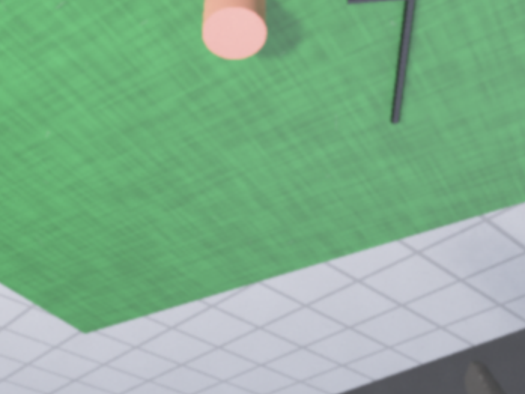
- Which is nearer to the camera, would you say: the hex key near (405, 35) or the spot at pixel (480, 324)?
= hex key near (405, 35)
- Checking: how far is the cylinder near (235, 17) from my camera right now in inches? Roughly is fine.
= 11
- Let me know whether the spot at pixel (236, 42) is farther from the camera than 8 in. Answer yes or no.
= Yes
- Work out how far the spot at pixel (390, 320) is from the camera's viewpoint. Answer in inches. Roughly is fine.
= 21
- How far is the spot at pixel (64, 259) from where the picture was taken in inches? Roughly is fine.
= 18
- Depth check: is the spot at pixel (459, 205) in front of the spot at pixel (71, 297) from the camera's point of view? Answer yes or no.
= Yes
- What's the z-distance of the spot at pixel (441, 103) from the camera in inches? Roughly is fine.
= 14
